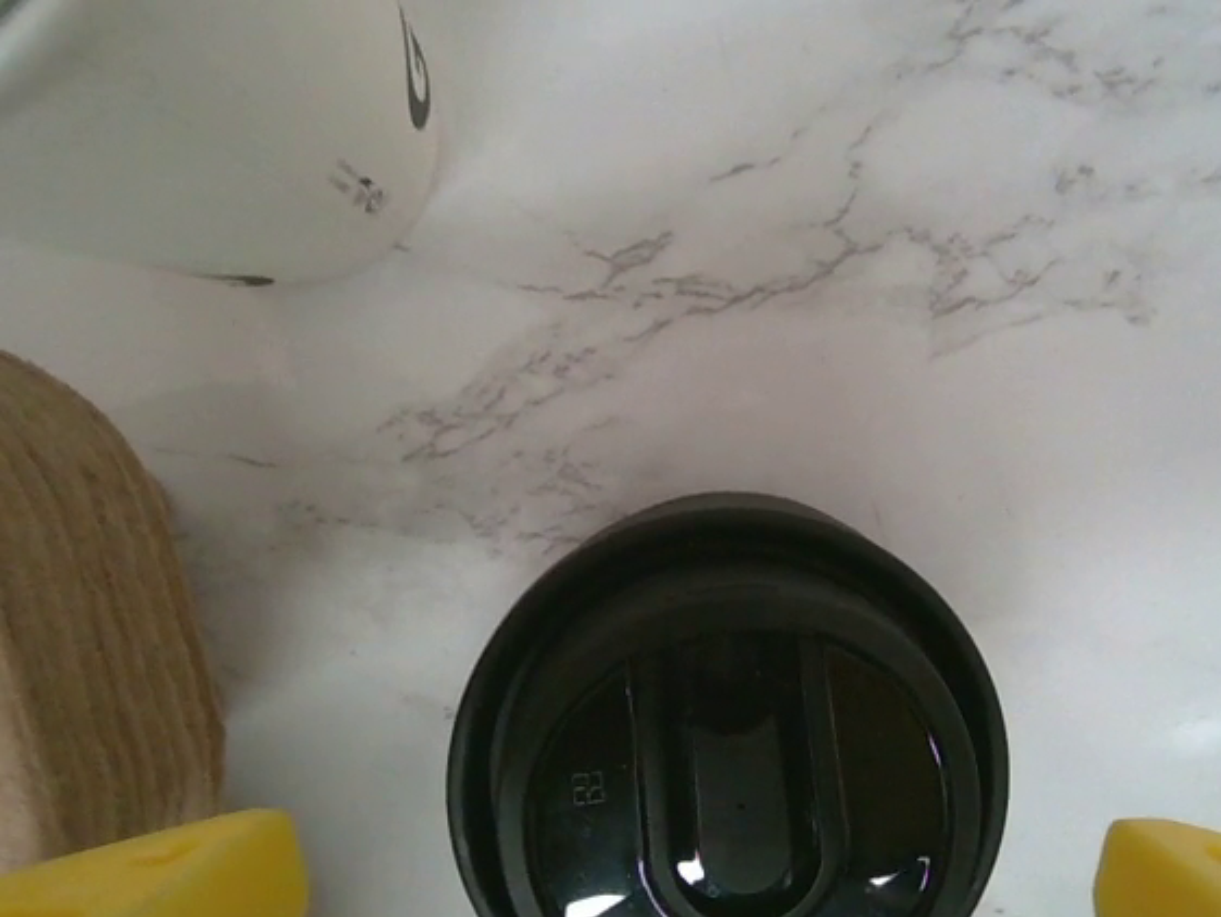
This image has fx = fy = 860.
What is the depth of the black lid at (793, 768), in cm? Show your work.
Real span ≈ 9.0 cm
Opposite edges: (450, 768), (1004, 768)
Apparent span = 1004 - 450 = 554 px
Depth = focal length * real span / apparent span = 860 * 9.0 / 554 = 14.0 cm
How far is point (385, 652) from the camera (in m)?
0.18
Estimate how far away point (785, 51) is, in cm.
17.3
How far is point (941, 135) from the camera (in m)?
0.17
